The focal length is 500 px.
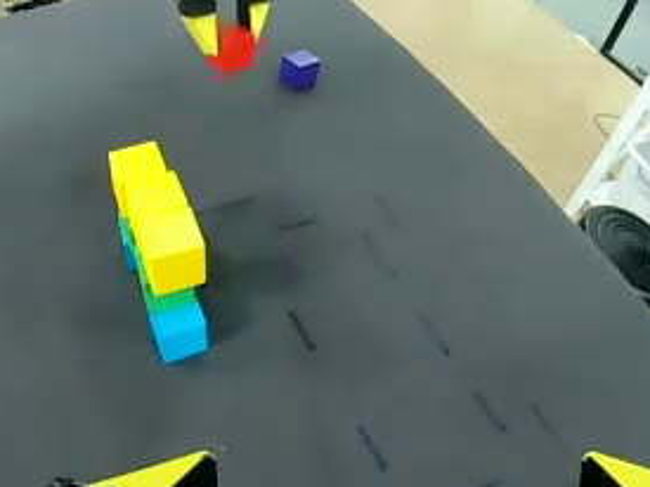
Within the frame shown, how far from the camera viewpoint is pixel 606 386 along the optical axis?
1.069 ft

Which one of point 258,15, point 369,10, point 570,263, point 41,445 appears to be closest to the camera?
point 41,445

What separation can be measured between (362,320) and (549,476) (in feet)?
0.540

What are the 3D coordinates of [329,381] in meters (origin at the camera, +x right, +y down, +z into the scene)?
(0.002, 0.086, 0.304)

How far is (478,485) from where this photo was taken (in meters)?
0.267

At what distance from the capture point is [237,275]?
348mm

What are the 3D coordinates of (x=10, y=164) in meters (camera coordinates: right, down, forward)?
(-0.289, -0.076, 0.386)

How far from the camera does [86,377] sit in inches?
10.96

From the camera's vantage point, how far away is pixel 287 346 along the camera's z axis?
0.316 metres

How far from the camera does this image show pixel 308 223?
0.391 metres

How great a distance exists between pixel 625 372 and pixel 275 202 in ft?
1.031

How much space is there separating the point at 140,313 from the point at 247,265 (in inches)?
3.28

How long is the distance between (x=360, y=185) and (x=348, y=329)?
5.80 inches

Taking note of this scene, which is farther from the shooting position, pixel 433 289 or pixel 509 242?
pixel 509 242

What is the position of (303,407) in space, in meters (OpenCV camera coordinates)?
(-0.015, 0.097, 0.289)

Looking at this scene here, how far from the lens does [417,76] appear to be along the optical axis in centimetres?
57.9

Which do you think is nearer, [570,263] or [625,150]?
[570,263]

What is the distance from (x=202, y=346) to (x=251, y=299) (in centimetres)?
5.3

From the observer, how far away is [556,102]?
2.217 m

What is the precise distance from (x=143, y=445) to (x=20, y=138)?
32.4cm

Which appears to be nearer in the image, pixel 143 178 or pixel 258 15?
pixel 143 178

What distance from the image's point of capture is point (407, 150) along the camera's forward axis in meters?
0.476

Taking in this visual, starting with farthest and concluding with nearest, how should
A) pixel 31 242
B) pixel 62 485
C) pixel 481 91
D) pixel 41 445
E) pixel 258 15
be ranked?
pixel 481 91
pixel 258 15
pixel 31 242
pixel 41 445
pixel 62 485
